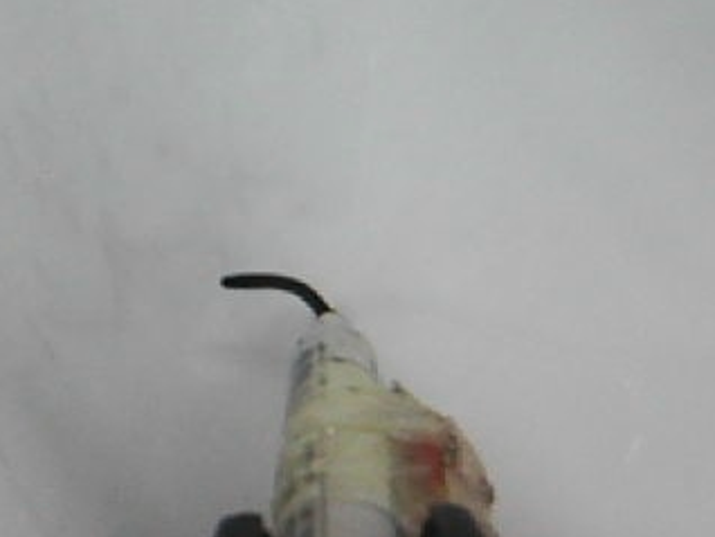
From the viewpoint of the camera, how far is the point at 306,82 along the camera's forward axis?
0.689 ft

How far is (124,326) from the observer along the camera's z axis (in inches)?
8.90

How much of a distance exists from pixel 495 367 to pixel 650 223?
0.120ft

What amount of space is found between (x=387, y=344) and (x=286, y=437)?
0.239ft

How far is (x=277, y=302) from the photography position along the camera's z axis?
8.36 inches

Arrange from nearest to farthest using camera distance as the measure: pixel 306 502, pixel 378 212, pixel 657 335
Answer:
pixel 306 502
pixel 657 335
pixel 378 212

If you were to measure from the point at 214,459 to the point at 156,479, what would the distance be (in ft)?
0.05

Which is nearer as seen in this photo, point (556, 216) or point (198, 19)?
point (556, 216)

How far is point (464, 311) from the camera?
19.7 centimetres

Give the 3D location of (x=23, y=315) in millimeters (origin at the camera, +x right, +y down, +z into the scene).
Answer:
(-72, 10, 236)

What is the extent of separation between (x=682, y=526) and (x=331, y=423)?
82mm

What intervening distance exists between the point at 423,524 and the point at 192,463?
0.12 m

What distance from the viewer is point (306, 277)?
0.689 feet

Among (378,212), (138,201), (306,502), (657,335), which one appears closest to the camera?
(306,502)

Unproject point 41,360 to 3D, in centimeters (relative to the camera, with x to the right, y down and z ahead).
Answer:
(-6.7, 2.0, 23.4)

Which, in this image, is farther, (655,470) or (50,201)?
(50,201)

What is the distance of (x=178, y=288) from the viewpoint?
0.725 ft

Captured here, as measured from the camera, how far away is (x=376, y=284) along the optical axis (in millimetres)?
204

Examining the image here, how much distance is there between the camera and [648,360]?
0.18 metres

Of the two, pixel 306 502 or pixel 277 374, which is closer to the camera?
pixel 306 502

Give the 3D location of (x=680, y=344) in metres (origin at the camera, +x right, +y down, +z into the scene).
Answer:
(0.053, 0.013, 0.183)

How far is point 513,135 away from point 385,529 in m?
0.10

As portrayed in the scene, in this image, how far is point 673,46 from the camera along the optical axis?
0.18 m
